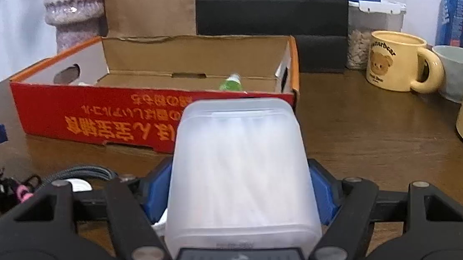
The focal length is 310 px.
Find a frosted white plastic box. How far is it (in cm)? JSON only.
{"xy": [241, 185], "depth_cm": 9.6}
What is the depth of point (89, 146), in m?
0.30
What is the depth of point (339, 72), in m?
0.52
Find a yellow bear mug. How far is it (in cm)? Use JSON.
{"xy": [397, 54], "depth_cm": 42.3}
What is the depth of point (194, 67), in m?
0.50
